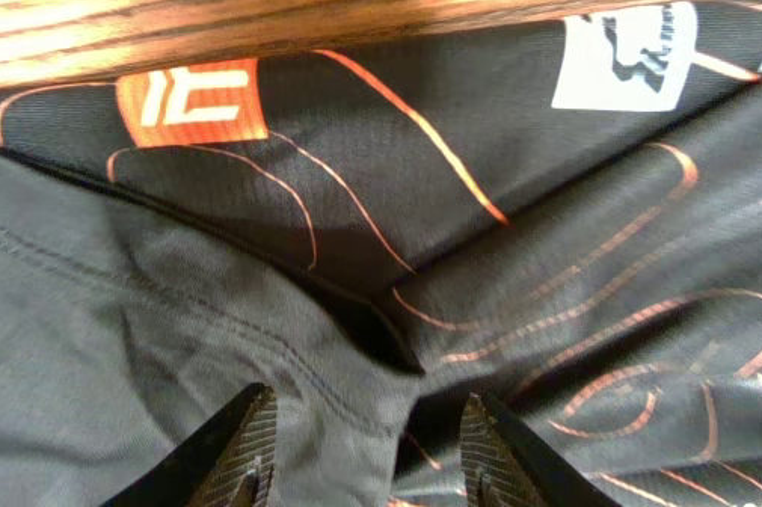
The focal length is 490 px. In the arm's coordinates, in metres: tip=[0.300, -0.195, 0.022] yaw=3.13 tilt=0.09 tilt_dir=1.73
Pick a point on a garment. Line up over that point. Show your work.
Garment: pixel (527, 218)
Where the gripper would land: (367, 321)
Error right in the picture ≈ 0.034 m
Error up in the picture ≈ 0.028 m
Picture right, in the arm's axes = (cos(yaw), sin(yaw)) = (cos(3.13), sin(3.13)) = (-1.000, 0.012)
Picture up, in the arm's axes = (-sin(yaw), cos(yaw)) = (-0.012, -1.000)
Move = error right × picture right + error up × picture up = 0.034 × (-1.000, 0.012) + 0.028 × (-0.012, -1.000) = (-0.034, -0.028) m
Goal = tip + move = (0.300, -0.195) + (-0.034, -0.028) = (0.266, -0.223) m
Distance to move = √((-0.034)² + (-0.028)²) = 0.044 m
Lined up before moving (within 0.02 m)? 0.044 ≥ 0.02, so no
